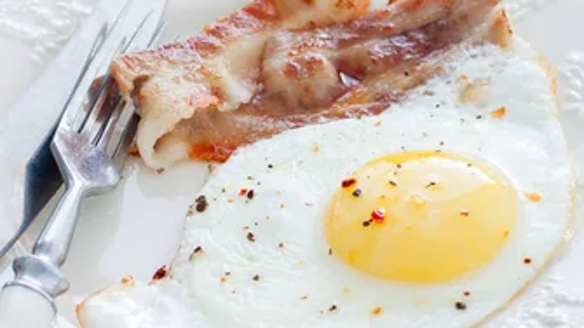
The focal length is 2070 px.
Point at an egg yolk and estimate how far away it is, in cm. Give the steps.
Pixel: (421, 217)
Edge pixels: (325, 227), (515, 208)
Apparent size = sqrt((515 - 325)^2 + (227 - 208)^2) = 191 px
Real size: about 4.1 cm
Distance from the camera = focal length * real size / apparent size = 2070 * 4.1 / 191 = 44.4 cm
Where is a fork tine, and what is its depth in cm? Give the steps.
Pixel: (121, 114)
Edge pixels: (108, 157), (162, 20)
Apparent size = sqrt((162 - 108)^2 + (157 - 20)^2) = 147 px
Real size: about 3.4 cm
Distance from the camera = focal length * real size / apparent size = 2070 * 3.4 / 147 = 47.9 cm
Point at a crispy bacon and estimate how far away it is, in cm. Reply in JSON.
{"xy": [347, 65], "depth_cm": 49.2}
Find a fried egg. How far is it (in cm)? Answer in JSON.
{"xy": [361, 231], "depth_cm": 44.1}
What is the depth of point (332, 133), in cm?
47.3
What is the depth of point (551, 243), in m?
0.45
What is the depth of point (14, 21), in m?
0.50
